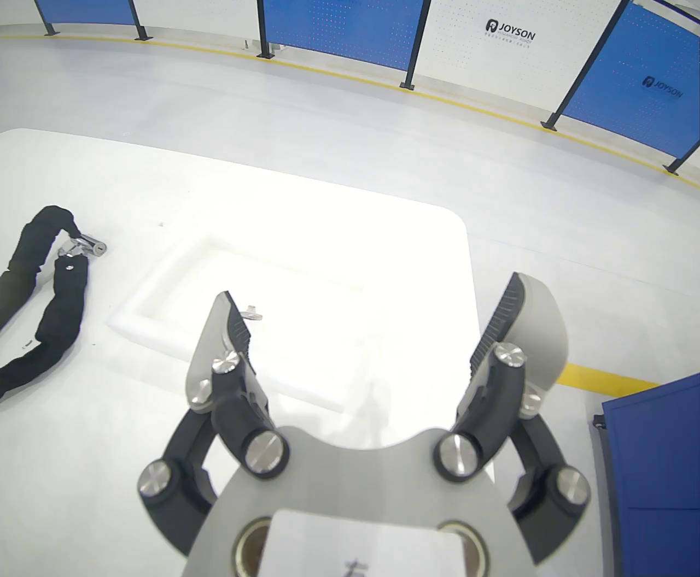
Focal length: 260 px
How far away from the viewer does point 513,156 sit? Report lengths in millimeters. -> 2087 mm
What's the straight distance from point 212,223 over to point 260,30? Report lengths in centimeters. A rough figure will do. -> 322 cm
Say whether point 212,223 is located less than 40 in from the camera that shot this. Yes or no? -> yes
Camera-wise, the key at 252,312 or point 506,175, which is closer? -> the key at 252,312
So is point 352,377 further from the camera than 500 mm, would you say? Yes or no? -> no
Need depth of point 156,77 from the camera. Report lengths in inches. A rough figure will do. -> 81 in
